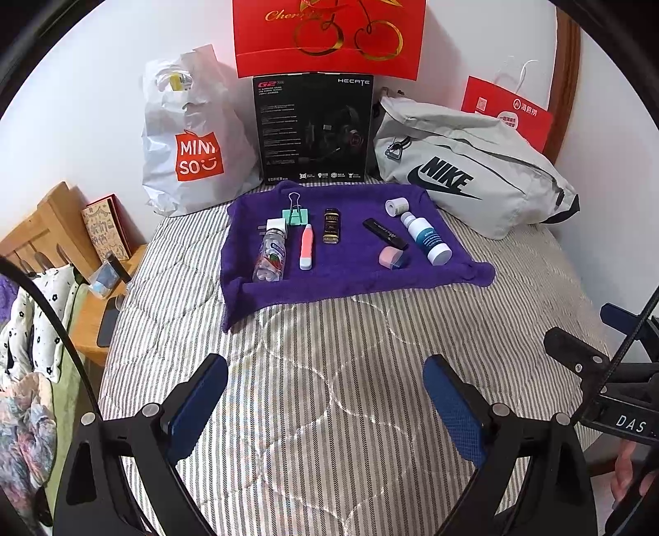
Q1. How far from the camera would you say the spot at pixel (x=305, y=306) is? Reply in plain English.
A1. About 12.5 inches.

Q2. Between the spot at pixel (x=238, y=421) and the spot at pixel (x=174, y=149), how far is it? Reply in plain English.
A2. 16.8 inches

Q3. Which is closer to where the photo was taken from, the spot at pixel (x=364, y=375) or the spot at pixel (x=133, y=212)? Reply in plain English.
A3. Looks like the spot at pixel (x=364, y=375).

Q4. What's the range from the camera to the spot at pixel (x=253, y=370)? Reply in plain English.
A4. Roughly 10.5 inches from the viewpoint.

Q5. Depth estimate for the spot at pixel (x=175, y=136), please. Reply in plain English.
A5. Close to 12.4 inches.

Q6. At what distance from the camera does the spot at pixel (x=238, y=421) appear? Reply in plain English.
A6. Looks like 8.9 inches.

